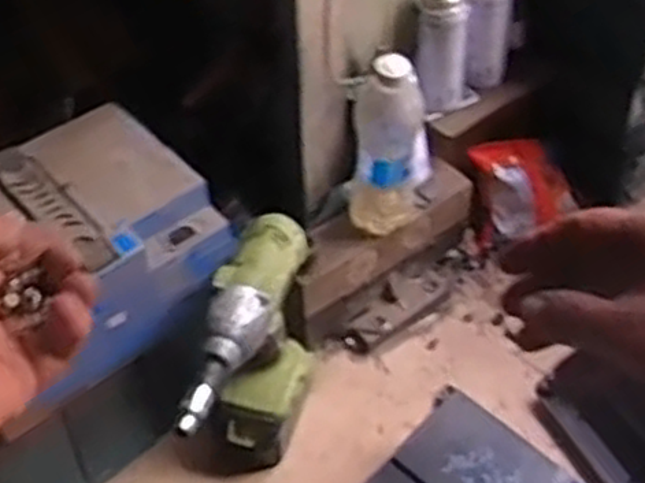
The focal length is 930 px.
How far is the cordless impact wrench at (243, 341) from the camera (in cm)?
84.2
